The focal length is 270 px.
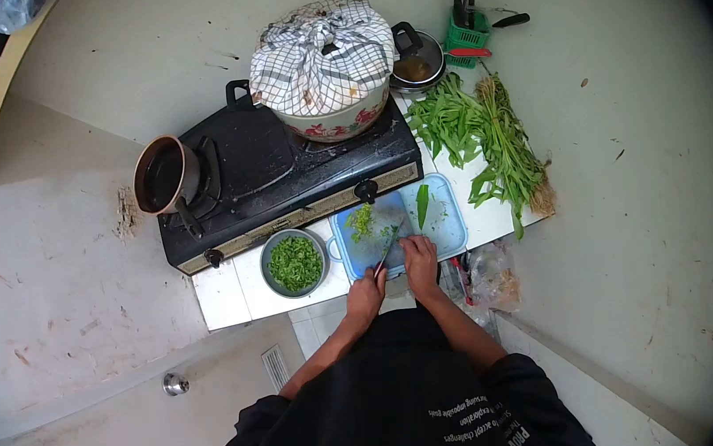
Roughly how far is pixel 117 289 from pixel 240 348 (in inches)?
23.84

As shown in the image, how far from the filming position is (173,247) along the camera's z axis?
0.614m

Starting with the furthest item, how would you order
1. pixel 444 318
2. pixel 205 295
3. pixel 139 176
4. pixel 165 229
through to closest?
pixel 205 295 > pixel 165 229 > pixel 139 176 > pixel 444 318

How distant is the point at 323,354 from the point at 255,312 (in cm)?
31.1

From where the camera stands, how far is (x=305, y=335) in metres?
1.524

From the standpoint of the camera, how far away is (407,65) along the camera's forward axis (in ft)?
2.232

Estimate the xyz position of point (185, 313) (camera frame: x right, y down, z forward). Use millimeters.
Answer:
(-496, 261, 645)

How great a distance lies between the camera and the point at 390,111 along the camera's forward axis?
56.9cm

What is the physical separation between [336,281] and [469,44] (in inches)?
28.99

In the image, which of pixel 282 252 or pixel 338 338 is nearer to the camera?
pixel 338 338

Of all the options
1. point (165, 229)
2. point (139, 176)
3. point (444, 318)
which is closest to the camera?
point (444, 318)

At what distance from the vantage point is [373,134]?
56.5 centimetres

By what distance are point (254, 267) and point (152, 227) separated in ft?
1.099

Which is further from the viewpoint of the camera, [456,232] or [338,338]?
[456,232]

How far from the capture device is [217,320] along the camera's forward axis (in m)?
0.713

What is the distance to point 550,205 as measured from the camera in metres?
0.586

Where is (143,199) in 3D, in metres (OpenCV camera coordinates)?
(-0.543, -0.065, 0.535)

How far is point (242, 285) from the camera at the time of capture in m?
0.702

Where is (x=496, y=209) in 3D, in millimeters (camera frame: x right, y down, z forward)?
(364, -36, 640)

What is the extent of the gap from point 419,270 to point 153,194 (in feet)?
2.268

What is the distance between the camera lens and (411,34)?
0.399m

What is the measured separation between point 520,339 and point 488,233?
2.258ft
